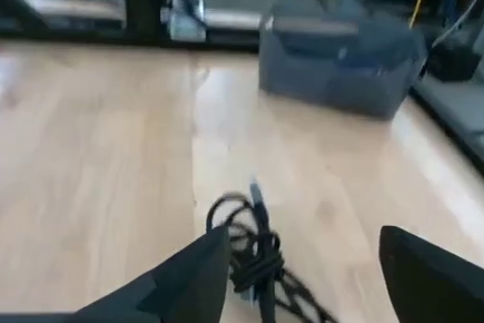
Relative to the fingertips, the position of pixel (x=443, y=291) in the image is lower.
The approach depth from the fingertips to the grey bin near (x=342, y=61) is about 0.332 m.
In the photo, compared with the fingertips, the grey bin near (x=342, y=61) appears higher.
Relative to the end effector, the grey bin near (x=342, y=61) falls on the right.
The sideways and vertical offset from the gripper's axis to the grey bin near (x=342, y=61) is 0.072 m right and 0.037 m up.
